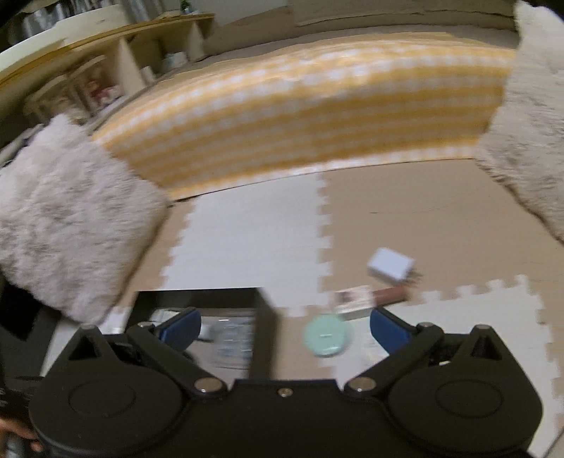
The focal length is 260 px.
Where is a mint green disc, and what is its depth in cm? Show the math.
Pixel: (326, 336)
Endpoints: (314, 354), (338, 317)
Apparent span = √((338 - 314)² + (354 - 317)²) = 44 px
Actual span ≈ 4.8 cm
Depth = focal length × actual span / apparent span = 260 × 4.8 / 44 = 28.4 cm
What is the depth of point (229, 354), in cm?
29.7
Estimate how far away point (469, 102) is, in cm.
32.2
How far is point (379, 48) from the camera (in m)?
0.31
